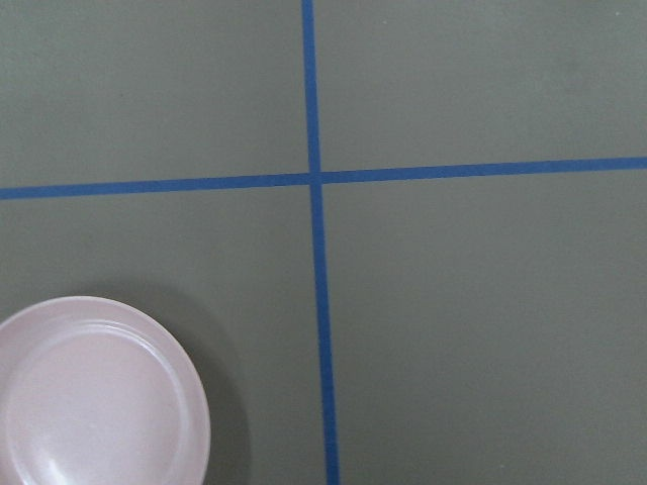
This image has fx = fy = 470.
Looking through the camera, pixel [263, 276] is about 38.8 centimeters away.
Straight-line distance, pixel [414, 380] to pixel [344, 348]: 6.1 centimeters.
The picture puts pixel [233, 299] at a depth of 38.6 centimeters.
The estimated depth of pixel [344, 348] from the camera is 37.6 centimeters.
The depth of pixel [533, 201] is 38.4 centimeters.
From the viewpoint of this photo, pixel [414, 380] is 37.0 centimeters away.
